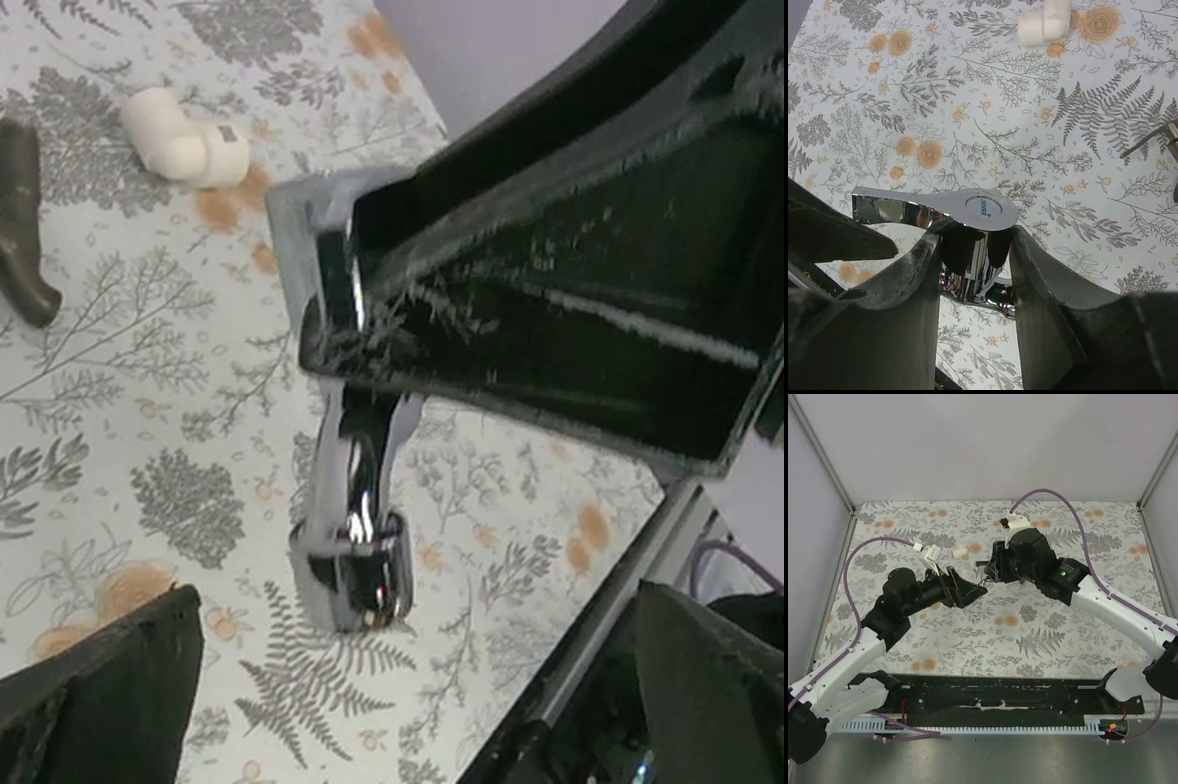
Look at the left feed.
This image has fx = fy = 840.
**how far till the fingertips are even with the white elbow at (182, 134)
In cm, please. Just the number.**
36.2

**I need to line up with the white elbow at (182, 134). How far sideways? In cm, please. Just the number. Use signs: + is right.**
-12.9

